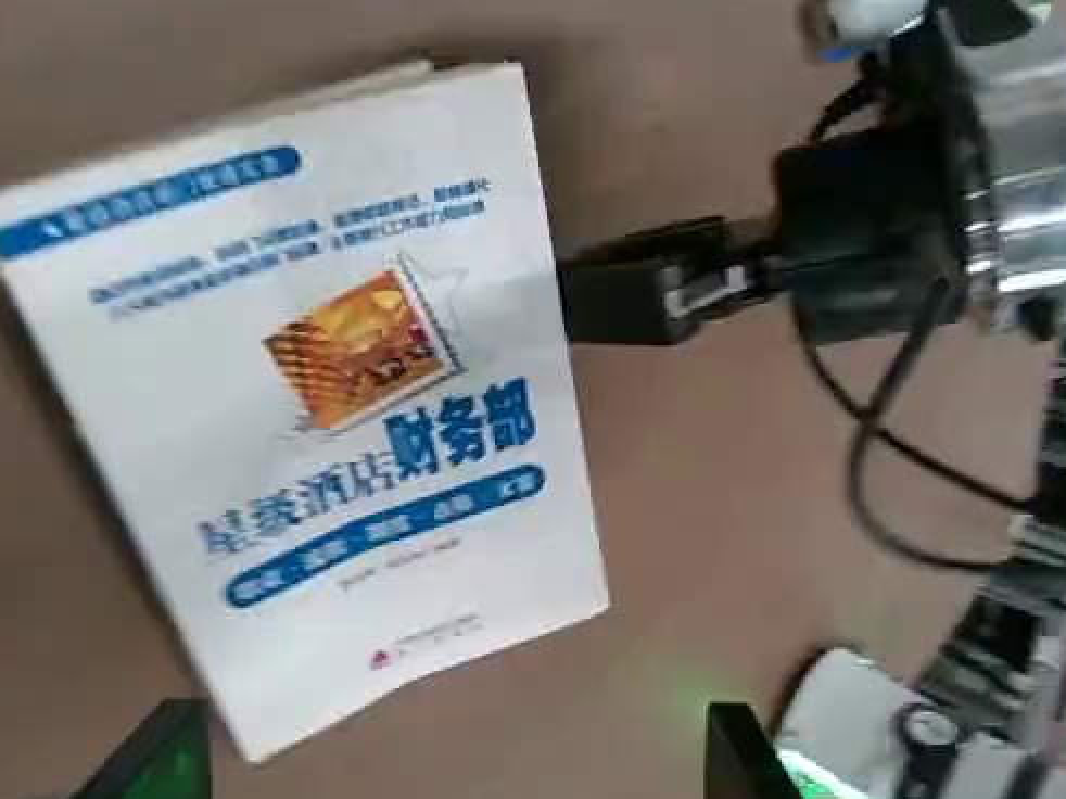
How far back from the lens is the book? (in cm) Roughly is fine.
28 cm
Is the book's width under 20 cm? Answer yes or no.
yes
